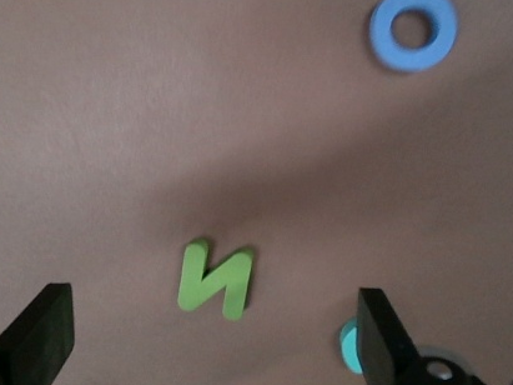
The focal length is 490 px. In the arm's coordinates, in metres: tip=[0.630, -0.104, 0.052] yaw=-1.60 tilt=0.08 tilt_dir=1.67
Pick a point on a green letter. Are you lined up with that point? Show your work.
Green letter: at (232, 275)
Going straight down, the gripper lands at: (231, 259)
Gap right in the picture ~ 0.000 m
Gap up in the picture ~ -0.007 m
Picture right, in the arm's axes = (cos(yaw), sin(yaw)) = (cos(-1.60), sin(-1.60)) = (-0.029, -1.000)
Picture up, in the arm's axes = (-sin(yaw), cos(yaw)) = (1.000, -0.029)
Move = gap right * picture right + gap up * picture up = 0.000 * (-0.029, -1.000) + (-0.007) * (1.000, -0.029) = (-0.007, 0.000) m
Target = tip + move = (0.630, -0.104) + (-0.007, 0.000) = (0.623, -0.104) m
Distance to move = sqrt((-0.007)**2 + 0.000**2) = 0.007 m
Lined up (within 0.02 m)? 0.007 < 0.02, so yes
